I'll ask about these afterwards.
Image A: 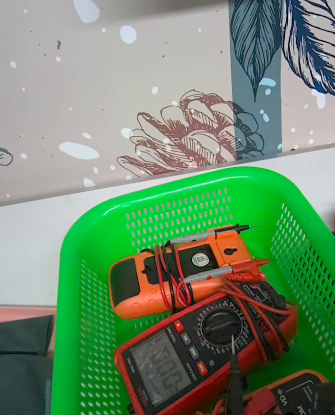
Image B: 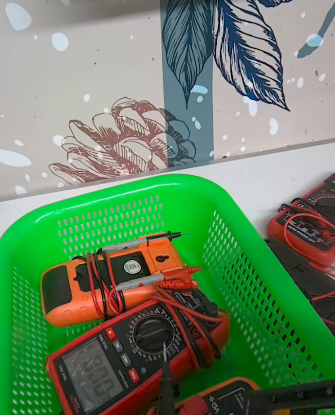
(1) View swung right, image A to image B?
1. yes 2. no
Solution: 1.
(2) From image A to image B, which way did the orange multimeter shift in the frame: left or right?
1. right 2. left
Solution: 2.
